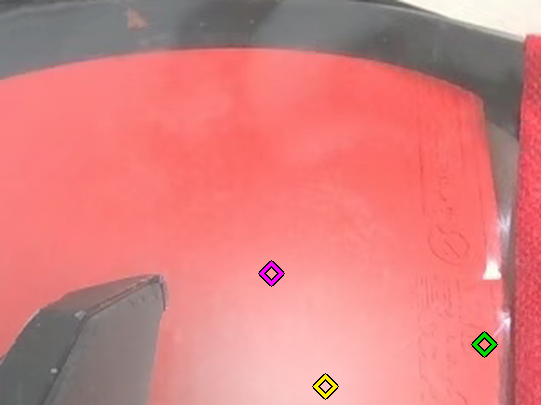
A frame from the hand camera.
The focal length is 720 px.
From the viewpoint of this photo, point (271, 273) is 11.3 cm away.
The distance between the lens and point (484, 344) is 10.0 cm.
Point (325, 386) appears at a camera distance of 10.0 cm.
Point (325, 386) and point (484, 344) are 2.3 cm apart.
